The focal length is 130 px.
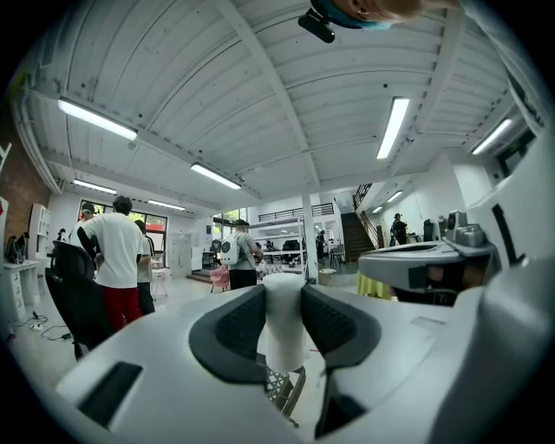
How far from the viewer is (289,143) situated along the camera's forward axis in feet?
6.92

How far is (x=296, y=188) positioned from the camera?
381.2 centimetres

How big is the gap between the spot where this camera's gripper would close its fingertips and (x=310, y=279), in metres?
3.53

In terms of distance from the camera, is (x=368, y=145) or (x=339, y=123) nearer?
(x=339, y=123)

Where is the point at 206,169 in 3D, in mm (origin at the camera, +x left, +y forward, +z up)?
(1236, 1991, 900)

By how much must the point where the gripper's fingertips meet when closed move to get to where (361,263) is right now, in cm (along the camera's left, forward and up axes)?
(-8.9, 2.8, 0.5)

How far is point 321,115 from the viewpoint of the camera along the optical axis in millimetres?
1548

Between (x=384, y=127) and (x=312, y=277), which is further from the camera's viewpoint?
(x=312, y=277)

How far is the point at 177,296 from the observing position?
2562 millimetres

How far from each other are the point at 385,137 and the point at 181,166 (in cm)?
373.7

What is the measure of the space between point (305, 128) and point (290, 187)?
6.885ft

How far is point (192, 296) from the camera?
2702 mm

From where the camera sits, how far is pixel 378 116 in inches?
55.56

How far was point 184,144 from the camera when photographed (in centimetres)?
176.3

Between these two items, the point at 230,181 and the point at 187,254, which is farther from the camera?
the point at 187,254

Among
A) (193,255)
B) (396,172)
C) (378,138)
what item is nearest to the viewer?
(378,138)

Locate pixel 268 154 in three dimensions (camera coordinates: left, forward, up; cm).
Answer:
(21.0, 236.9, 130.3)

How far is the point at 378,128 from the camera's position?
1.65 m

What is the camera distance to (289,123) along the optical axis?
5.542 ft

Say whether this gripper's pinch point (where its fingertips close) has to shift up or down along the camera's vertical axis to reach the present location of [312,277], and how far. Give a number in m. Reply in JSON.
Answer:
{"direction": "down", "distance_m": 1.415}

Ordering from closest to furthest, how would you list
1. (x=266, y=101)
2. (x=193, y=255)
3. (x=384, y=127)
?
1. (x=266, y=101)
2. (x=384, y=127)
3. (x=193, y=255)

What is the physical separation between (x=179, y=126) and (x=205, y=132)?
41.1 centimetres

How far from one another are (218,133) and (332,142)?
6.435ft

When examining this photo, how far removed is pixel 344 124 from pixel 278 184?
7.389 ft

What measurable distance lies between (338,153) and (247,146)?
5.934ft

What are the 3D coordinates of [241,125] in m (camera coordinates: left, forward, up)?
(0.557, 1.645, 1.433)

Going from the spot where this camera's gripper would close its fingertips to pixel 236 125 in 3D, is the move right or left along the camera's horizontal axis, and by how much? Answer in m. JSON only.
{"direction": "left", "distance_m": 0.640}
